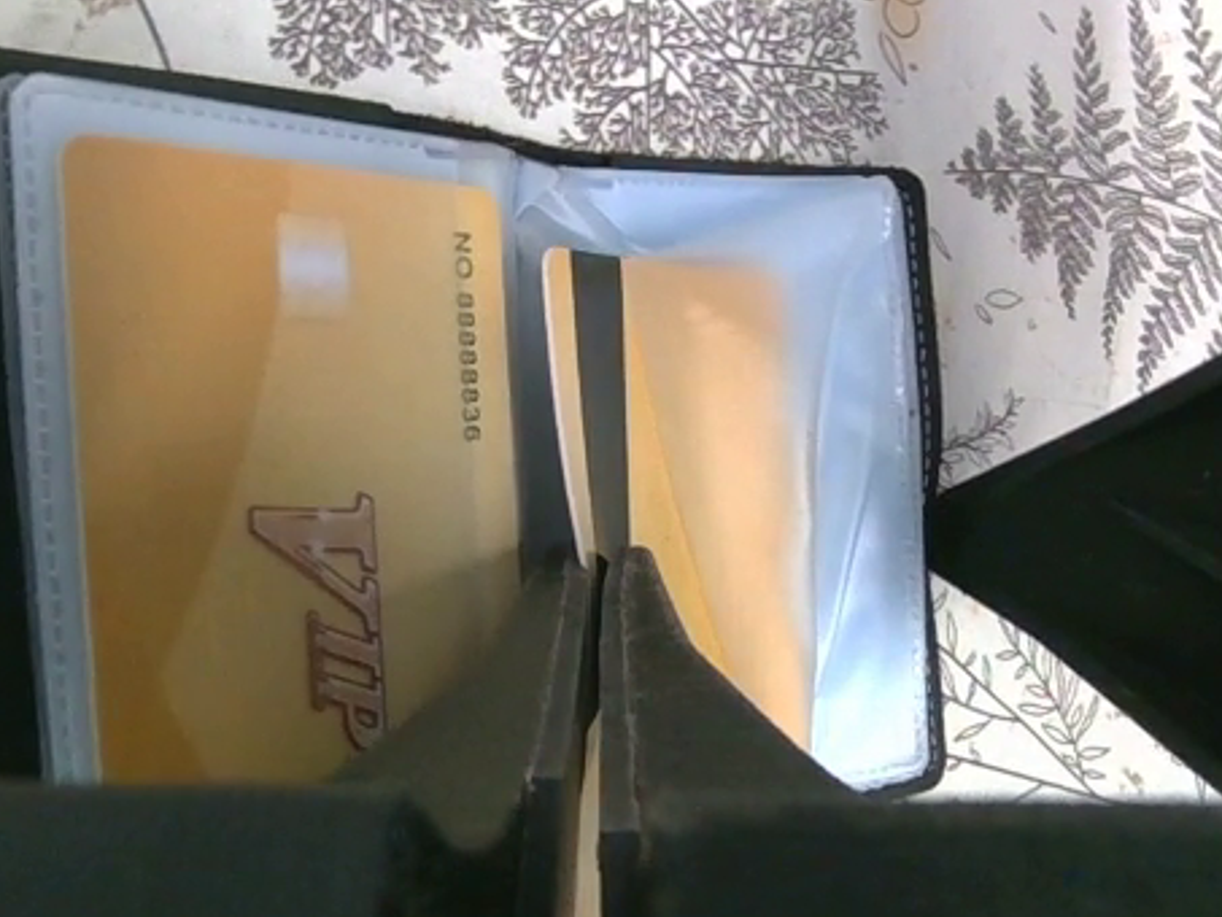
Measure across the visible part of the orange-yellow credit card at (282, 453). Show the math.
Actual size ≈ 4.7 cm
Endpoints: (80, 466), (511, 440)
Apparent size = sqrt((511 - 80)^2 + (466 - 440)^2) = 432 px
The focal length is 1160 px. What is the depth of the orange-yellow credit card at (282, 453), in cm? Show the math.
Distance = focal length * actual size / apparent size = 1160 * 4.7 / 432 = 12.6 cm
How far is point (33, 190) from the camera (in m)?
0.111
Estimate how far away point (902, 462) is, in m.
0.187
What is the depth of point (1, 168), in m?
0.112
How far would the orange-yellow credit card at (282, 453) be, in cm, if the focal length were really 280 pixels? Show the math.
Distance = focal length * actual size / apparent size = 280 * 4.7 / 432 = 3.0 cm
